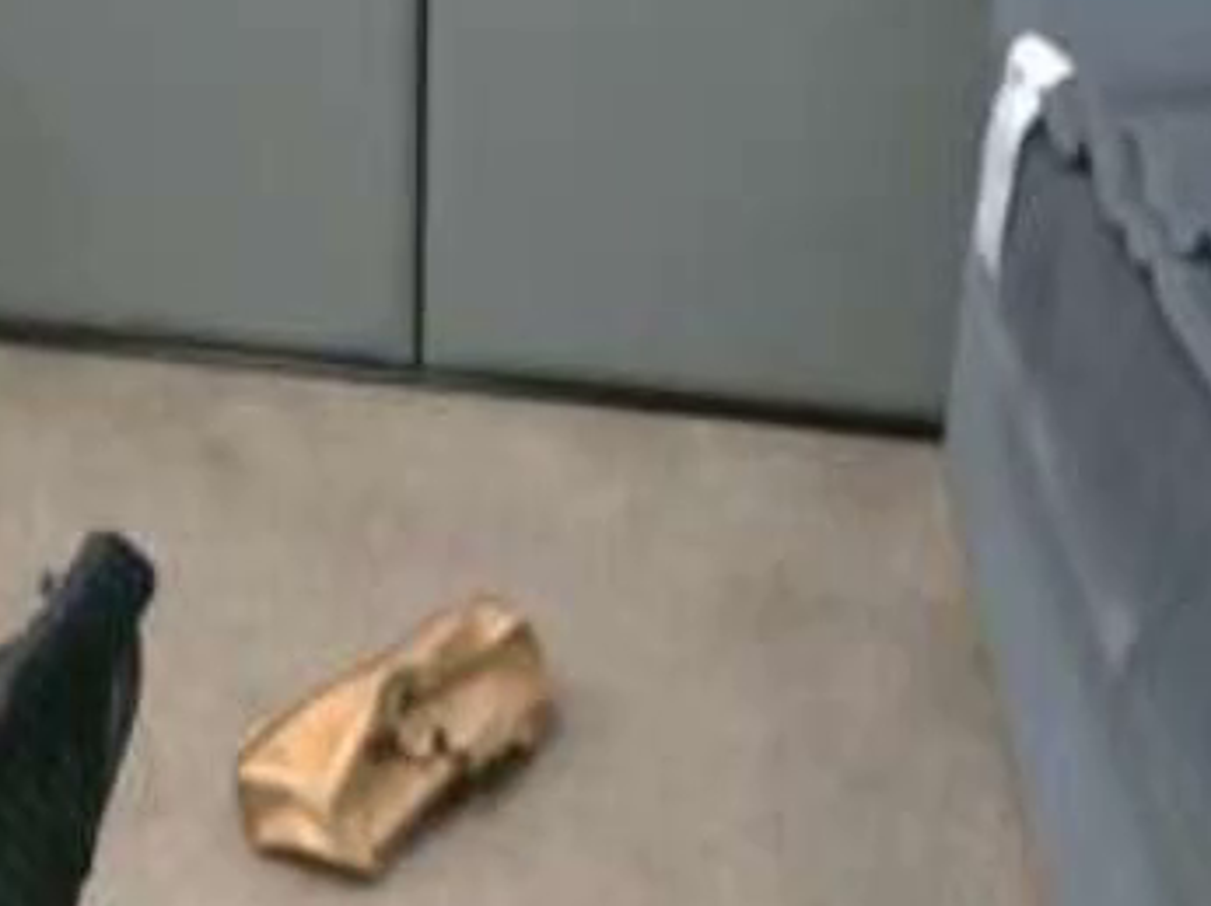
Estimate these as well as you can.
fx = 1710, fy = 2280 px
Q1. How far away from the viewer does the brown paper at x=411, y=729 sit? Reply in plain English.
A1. Along the camera's viewing axis, the brown paper at x=411, y=729 is 87.0 cm out.

